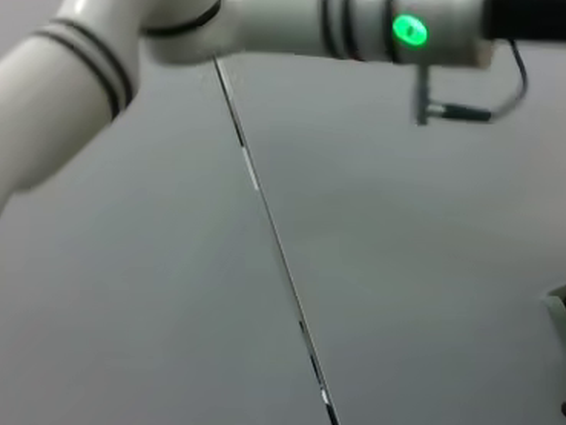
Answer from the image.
Check whether the distance from the camera to the point at (506, 398) is below 2000 mm. Yes or no?
=> Yes.
I want to know how far the point at (338, 103) is from the camera.
=> Roughly 740 mm.
How far back from the lens is the point at (563, 123)?
=> Somewhere near 756 mm.
distance camera the point at (540, 60)
=> That's 760 mm.
Judging from the image, how far is the point at (506, 398) from the point at (341, 111)?
=> Close to 266 mm.
